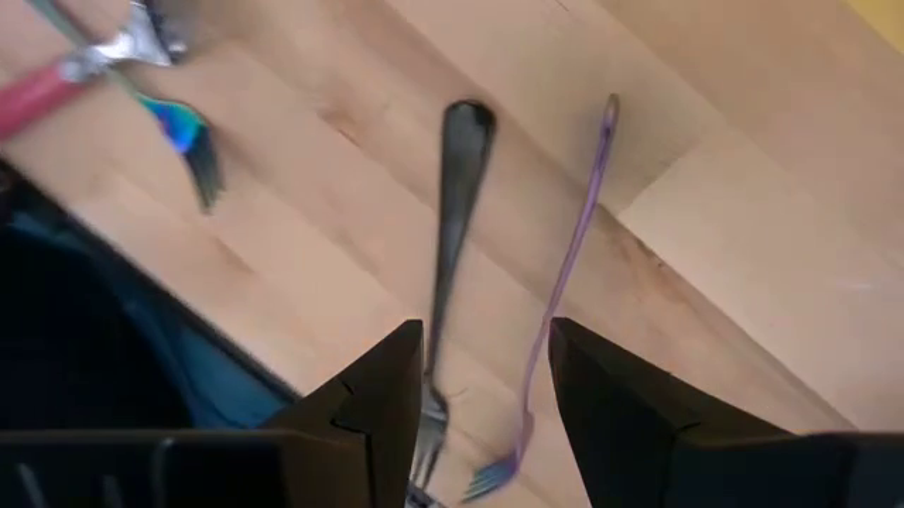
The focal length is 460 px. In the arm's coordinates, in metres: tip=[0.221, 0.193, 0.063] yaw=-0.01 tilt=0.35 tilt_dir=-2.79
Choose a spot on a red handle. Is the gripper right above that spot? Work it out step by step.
Red handle: pixel (43, 91)
Where the gripper would land: (539, 224)
Gap right in the image: about -0.232 m
Gap up in the image: about 0.037 m
Image right, in the arm's axes = (cos(yaw), sin(yaw)) = (cos(-0.01), sin(-0.01)) = (1.000, -0.010)
Image up, in the arm's axes = (-sin(yaw), cos(yaw)) = (0.010, 1.000)
Move = gap right * image right + gap up * image up = -0.232 * (1.000, -0.010) + 0.037 * (0.010, 1.000) = (-0.232, 0.039) m
Goal = tip + move = (0.221, 0.193) + (-0.232, 0.039) = (-0.011, 0.232) m
Length of the move = sqrt((-0.232)^2 + 0.039^2) = 0.235 m
Lined up (within 0.02 m)? 0.235 >= 0.02, so no
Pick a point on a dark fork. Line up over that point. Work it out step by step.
Dark fork: pixel (469, 120)
Where the gripper would land: (539, 224)
Gap right in the image: about -0.026 m
Gap up in the image: about 0.036 m
Image right, in the arm's axes = (cos(yaw), sin(yaw)) = (cos(-0.01), sin(-0.01)) = (1.000, -0.010)
Image up, in the arm's axes = (-sin(yaw), cos(yaw)) = (0.010, 1.000)
Move = gap right * image right + gap up * image up = -0.026 * (1.000, -0.010) + 0.036 * (0.010, 1.000) = (-0.026, 0.036) m
Goal = tip + move = (0.221, 0.193) + (-0.026, 0.036) = (0.195, 0.229) m
Length of the move = sqrt((-0.026)^2 + 0.036^2) = 0.044 m
Lined up before moving (within 0.02 m)? 0.044 >= 0.02, so no
